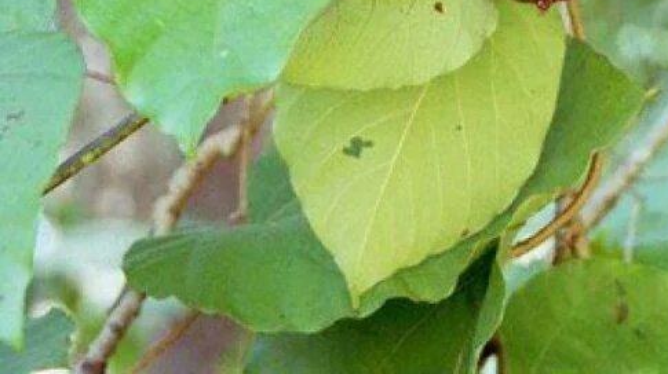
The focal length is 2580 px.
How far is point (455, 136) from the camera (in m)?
0.924
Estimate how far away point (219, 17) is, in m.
0.775
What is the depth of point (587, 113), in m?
0.950
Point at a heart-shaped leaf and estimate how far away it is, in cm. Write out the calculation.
Location: (306, 260)
Endpoints: (135, 288), (642, 101)
Apparent size = √((642 − 135)² + (288 − 101)²) = 540 px
Actual size ≈ 19.8 cm
Distance from the camera = focal length × actual size / apparent size = 2580 × 19.8 / 540 = 94.6 cm
